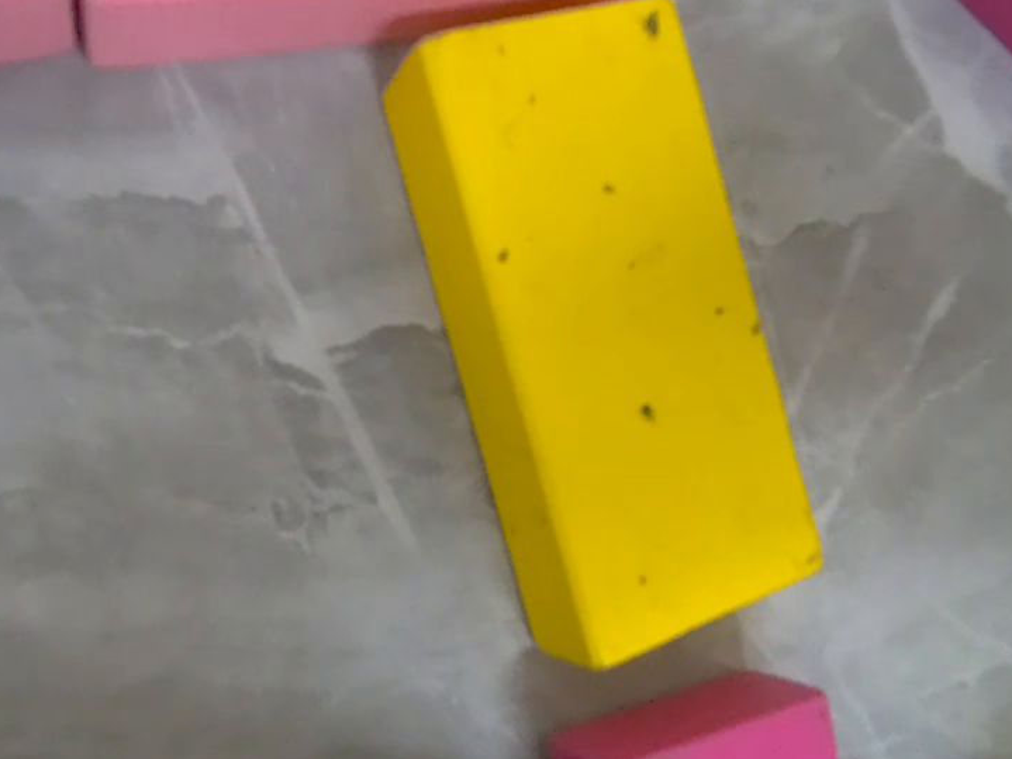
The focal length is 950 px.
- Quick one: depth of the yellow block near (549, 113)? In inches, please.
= 4
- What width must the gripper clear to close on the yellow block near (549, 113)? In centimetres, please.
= 3
